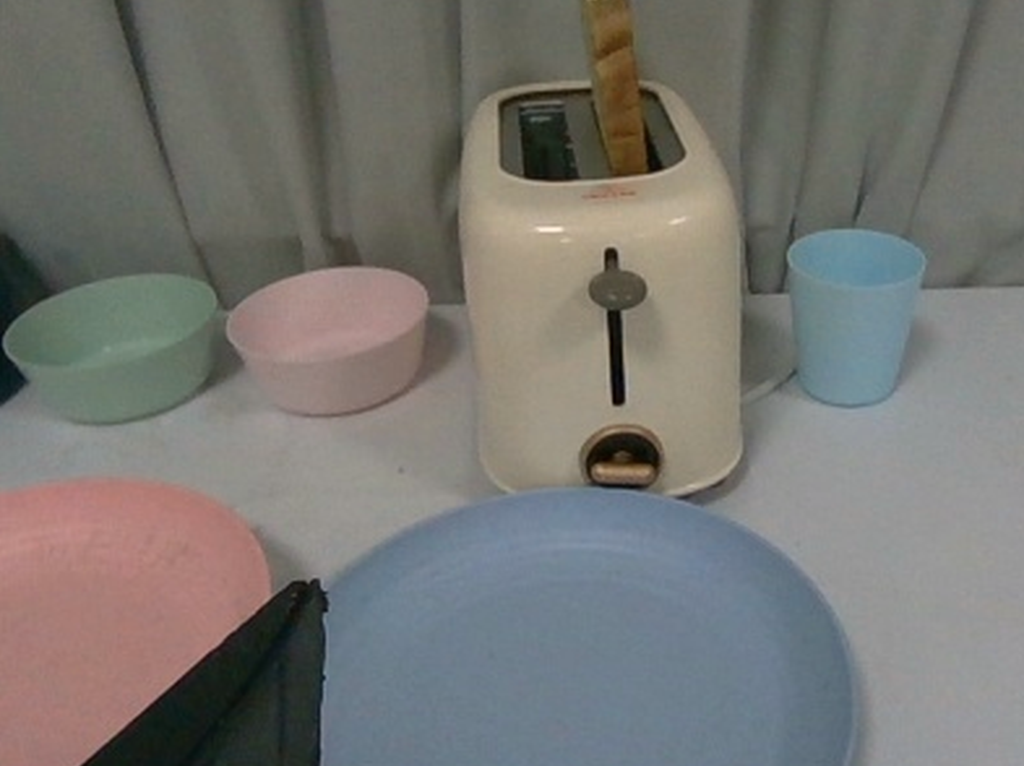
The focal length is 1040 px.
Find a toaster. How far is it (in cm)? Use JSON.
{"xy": [603, 277], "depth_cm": 43.8}
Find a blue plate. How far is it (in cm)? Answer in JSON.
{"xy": [590, 691], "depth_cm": 42.0}
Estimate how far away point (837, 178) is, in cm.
65.8
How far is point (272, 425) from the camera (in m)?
0.600
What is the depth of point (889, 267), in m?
0.601
